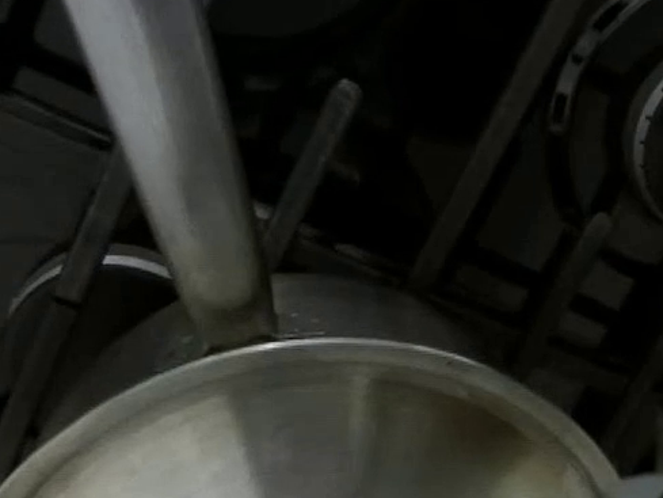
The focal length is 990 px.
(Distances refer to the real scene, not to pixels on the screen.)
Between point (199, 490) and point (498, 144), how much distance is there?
155mm

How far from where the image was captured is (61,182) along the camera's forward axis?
37.4 centimetres

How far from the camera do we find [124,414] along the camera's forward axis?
0.808 ft

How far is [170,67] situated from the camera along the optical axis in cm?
22.2

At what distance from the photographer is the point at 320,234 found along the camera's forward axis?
1.217 feet

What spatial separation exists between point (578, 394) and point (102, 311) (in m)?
0.184

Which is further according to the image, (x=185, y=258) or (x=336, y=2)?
(x=336, y=2)

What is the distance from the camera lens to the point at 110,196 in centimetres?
33.3

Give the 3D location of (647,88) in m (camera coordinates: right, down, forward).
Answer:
(0.126, -0.065, 0.392)

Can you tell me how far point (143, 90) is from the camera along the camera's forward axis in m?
0.224

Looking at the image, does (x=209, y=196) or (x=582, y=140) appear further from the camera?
(x=582, y=140)

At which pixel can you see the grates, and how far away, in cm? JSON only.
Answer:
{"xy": [538, 65], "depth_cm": 32.9}

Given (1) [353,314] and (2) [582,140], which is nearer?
(1) [353,314]

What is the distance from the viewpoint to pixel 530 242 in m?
0.404

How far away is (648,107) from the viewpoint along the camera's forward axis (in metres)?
0.386

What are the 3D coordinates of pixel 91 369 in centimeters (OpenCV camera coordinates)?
(-6.8, 3.6, 30.8)

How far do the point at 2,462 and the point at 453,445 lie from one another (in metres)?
0.175

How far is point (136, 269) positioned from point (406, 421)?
140 mm
